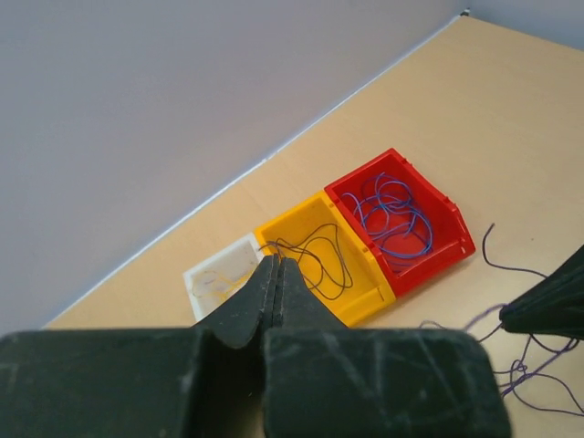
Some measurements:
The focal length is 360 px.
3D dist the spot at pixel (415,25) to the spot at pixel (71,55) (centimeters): 62.0
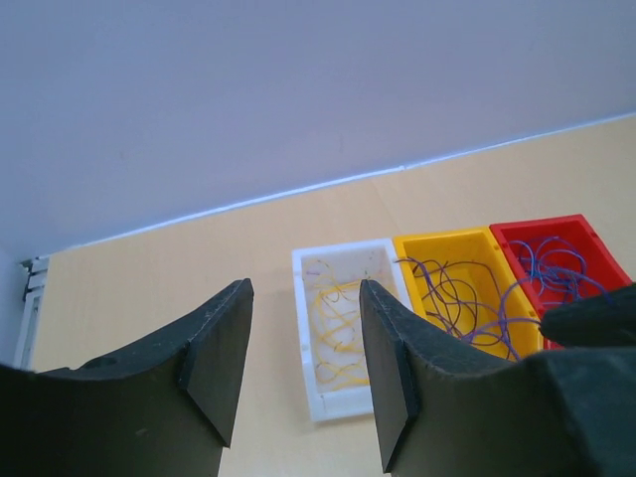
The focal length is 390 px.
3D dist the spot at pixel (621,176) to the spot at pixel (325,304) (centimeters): 53.3
